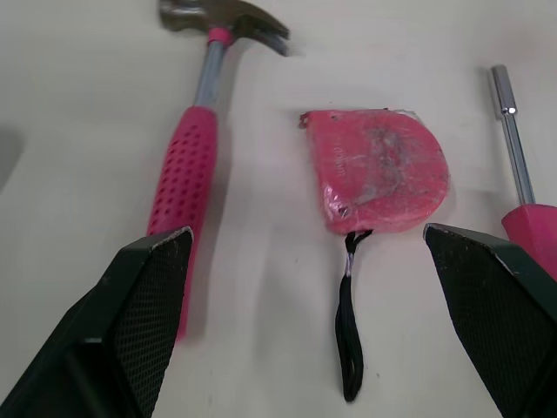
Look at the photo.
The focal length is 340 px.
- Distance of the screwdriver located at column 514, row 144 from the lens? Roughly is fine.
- 0.17 m
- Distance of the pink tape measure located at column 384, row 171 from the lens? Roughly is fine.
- 0.15 m
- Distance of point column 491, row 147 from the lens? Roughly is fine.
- 0.17 m
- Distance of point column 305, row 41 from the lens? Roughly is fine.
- 0.19 m
